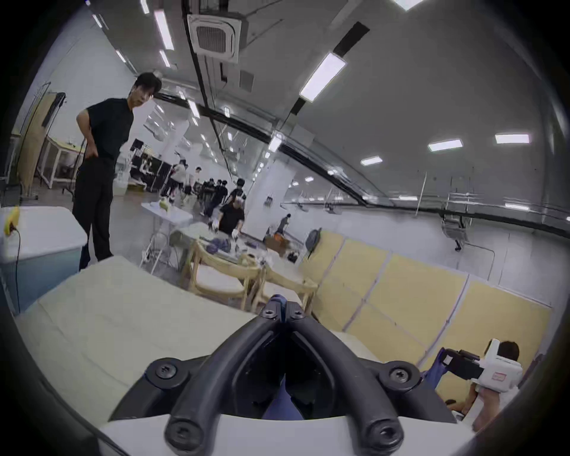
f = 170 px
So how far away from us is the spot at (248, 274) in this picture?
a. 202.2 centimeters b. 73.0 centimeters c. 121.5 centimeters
c
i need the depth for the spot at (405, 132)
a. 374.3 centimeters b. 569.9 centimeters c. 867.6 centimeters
a
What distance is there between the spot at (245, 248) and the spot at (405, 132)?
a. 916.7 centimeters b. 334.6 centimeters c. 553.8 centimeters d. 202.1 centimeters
c
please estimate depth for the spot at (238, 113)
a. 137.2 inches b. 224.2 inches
b
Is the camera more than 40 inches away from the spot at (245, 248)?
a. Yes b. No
a
